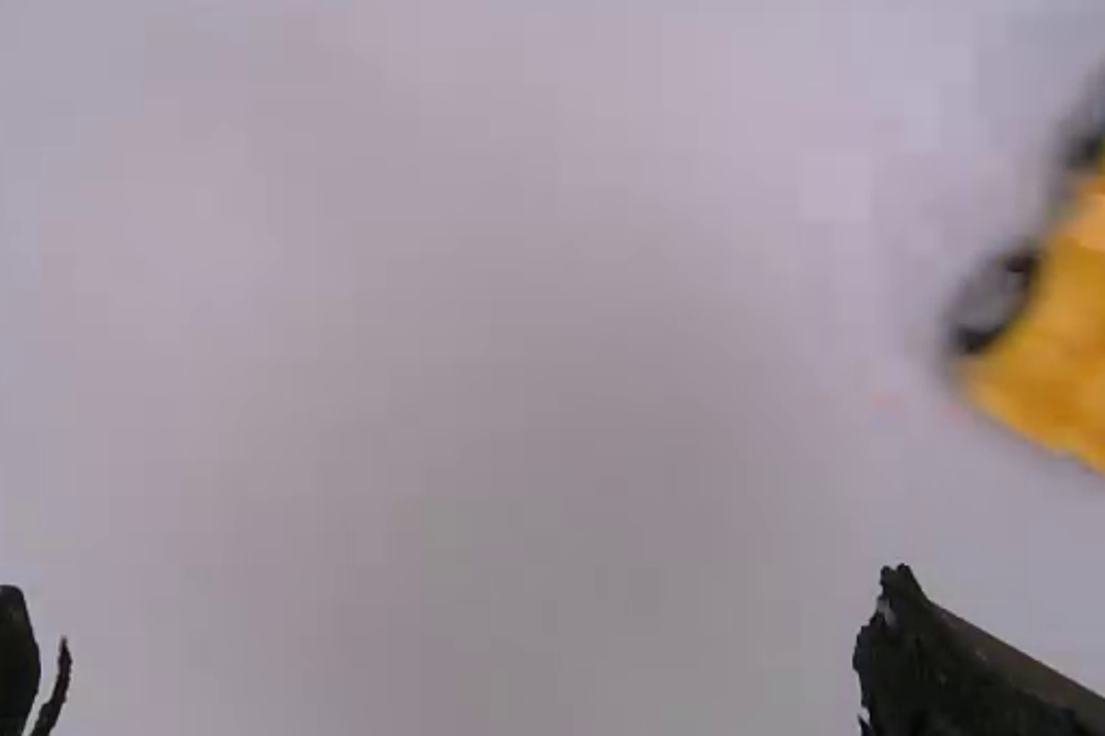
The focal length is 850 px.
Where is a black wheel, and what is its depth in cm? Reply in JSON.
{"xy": [993, 296], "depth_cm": 20.9}
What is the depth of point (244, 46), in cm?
26.3
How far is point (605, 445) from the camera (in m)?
0.241
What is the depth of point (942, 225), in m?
0.212
